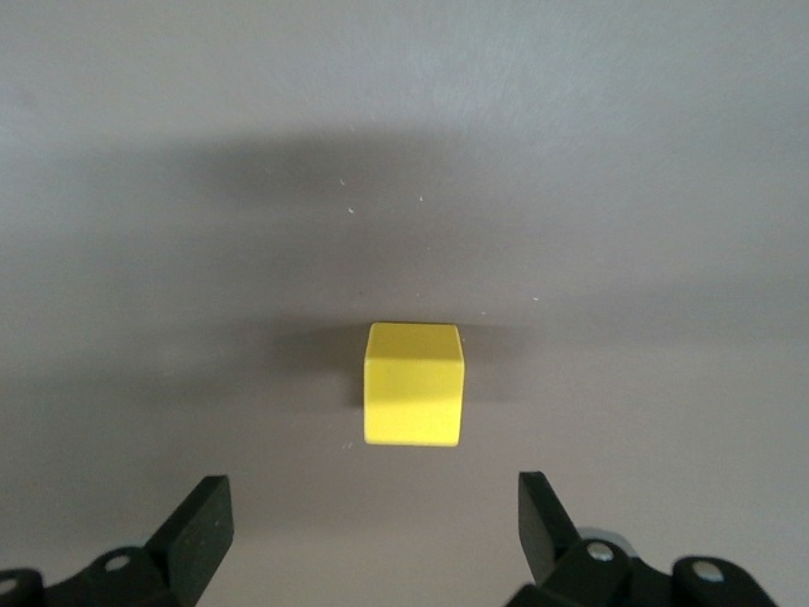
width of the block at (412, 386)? 5.1 cm
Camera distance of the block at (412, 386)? 25.2 cm
